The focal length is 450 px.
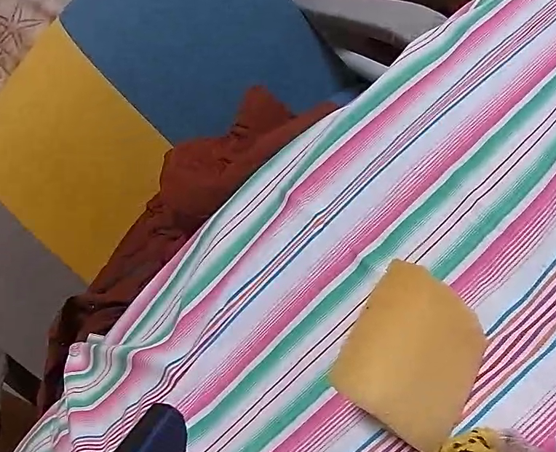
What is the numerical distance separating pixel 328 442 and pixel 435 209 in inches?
6.08

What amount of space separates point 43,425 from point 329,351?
0.457 metres

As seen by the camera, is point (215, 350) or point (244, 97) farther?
point (244, 97)

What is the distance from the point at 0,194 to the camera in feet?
2.929

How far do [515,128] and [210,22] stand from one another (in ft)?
2.355

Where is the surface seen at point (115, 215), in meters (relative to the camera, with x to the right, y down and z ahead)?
(-0.354, -0.028, 0.931)

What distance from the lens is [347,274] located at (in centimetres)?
28.4

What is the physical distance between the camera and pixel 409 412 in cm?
16.0

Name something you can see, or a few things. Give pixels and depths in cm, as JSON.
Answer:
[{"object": "tan card", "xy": [410, 355], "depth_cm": 16.4}, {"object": "chair", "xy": [118, 78], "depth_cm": 83.9}]

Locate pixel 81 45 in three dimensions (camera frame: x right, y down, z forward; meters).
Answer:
(-0.421, -0.375, 0.816)

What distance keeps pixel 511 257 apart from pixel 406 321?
0.085 m

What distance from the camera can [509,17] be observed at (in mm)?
342

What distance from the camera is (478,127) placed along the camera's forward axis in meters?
0.286

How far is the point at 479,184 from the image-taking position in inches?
10.09

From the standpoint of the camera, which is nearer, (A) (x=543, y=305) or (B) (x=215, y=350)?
(A) (x=543, y=305)

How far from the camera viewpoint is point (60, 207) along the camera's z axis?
0.912 m

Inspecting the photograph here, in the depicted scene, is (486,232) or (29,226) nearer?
(486,232)

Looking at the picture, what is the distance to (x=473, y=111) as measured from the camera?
29.9cm
